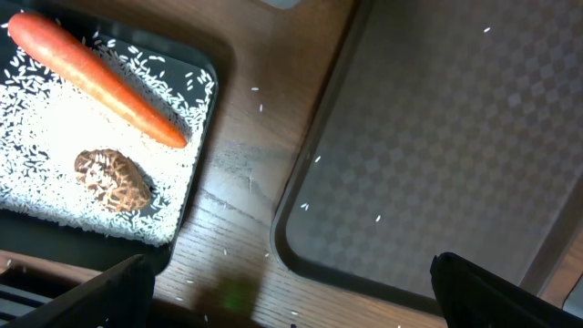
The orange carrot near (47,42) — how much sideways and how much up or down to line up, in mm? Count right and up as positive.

-173, +59

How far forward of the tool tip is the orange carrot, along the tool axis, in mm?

151

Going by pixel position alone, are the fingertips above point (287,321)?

yes

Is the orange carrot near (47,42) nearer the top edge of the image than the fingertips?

yes

